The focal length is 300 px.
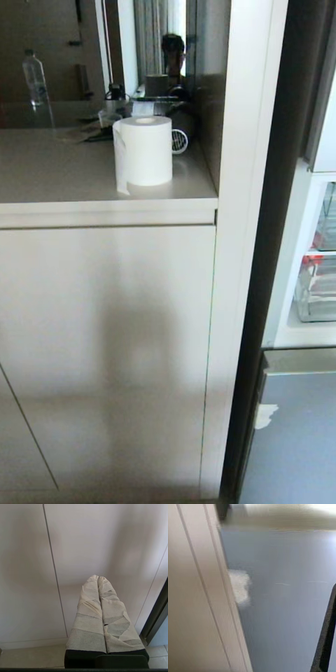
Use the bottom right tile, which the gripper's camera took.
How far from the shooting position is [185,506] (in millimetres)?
643

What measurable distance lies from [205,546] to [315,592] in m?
0.259

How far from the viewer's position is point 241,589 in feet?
2.166

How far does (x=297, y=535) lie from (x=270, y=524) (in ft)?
0.177

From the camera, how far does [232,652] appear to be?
992mm

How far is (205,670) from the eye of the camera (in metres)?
1.093

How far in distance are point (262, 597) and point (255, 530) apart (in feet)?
0.545

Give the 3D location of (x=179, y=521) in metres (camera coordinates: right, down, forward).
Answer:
(-0.139, -0.133, 0.671)

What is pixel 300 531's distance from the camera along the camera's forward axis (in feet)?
1.760

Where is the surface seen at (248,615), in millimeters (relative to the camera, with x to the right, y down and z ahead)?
(-5, 63, 719)

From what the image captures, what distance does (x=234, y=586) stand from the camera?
655mm

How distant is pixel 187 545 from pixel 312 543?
0.293m

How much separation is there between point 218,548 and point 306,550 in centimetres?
22.2

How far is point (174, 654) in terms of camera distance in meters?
1.039

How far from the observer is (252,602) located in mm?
684

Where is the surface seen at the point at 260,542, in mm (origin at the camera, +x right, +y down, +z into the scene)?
(17, -82, 566)

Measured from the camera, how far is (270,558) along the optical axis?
588 millimetres

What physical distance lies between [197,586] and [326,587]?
1.103ft

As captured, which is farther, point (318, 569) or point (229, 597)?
point (229, 597)

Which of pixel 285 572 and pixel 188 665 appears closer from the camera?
pixel 285 572
